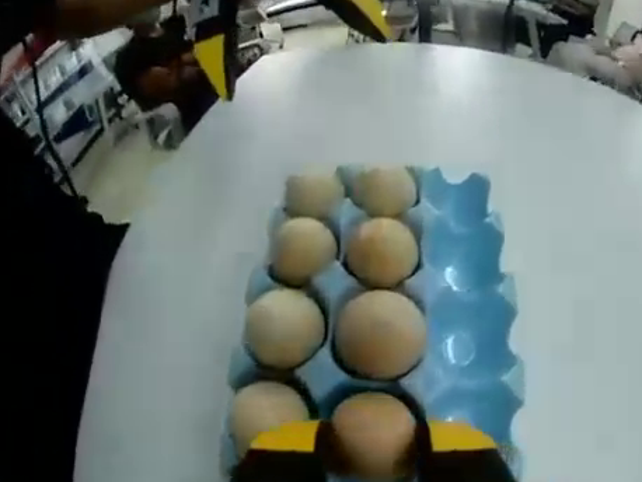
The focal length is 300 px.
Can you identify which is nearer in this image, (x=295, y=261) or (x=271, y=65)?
(x=295, y=261)

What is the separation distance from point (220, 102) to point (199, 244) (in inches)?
14.01

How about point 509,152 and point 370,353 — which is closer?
point 370,353

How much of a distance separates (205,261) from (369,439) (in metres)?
0.21

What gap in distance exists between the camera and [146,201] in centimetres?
32.9

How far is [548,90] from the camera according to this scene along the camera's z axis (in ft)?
1.79

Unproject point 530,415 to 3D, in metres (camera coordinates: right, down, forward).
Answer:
(0.143, 0.119, 0.140)

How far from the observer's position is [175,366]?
19.2 centimetres

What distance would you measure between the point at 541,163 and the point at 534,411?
1.109ft

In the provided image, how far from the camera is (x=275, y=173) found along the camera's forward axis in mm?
322

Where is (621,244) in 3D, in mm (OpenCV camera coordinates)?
(368, -14, 224)

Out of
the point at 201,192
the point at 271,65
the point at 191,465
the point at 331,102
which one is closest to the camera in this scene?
the point at 191,465

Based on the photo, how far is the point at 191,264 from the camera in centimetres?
25.3

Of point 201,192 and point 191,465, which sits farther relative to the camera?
point 201,192

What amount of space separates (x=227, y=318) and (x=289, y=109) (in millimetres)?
340

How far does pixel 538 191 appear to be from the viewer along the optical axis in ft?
0.93

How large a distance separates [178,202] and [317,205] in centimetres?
19.9

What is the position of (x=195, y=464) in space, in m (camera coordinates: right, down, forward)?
(-0.095, 0.144, 0.145)

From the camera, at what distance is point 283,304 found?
14.8cm

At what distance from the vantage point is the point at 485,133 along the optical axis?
0.36 metres

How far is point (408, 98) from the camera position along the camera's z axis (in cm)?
43.8

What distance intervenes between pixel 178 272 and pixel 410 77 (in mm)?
533

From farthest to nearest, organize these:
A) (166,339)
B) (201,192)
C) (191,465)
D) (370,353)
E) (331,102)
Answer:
1. (331,102)
2. (201,192)
3. (166,339)
4. (191,465)
5. (370,353)
